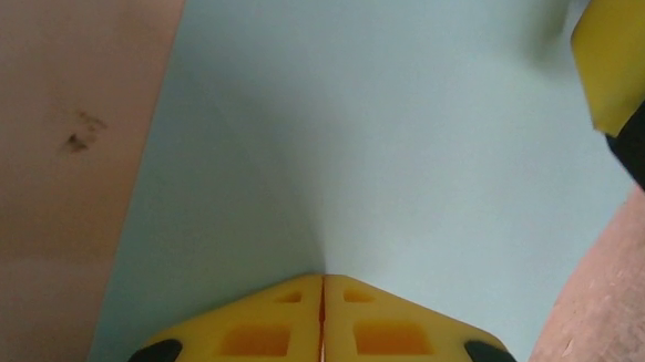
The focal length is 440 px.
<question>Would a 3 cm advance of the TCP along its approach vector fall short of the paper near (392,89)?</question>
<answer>No</answer>
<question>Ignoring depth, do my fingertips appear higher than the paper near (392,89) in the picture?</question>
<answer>No</answer>
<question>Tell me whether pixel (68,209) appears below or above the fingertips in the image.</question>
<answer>Above</answer>
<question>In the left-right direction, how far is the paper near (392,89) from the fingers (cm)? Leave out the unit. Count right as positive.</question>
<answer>1.4</answer>
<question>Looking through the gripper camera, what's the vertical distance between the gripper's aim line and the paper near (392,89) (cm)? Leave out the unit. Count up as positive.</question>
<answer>4.1</answer>
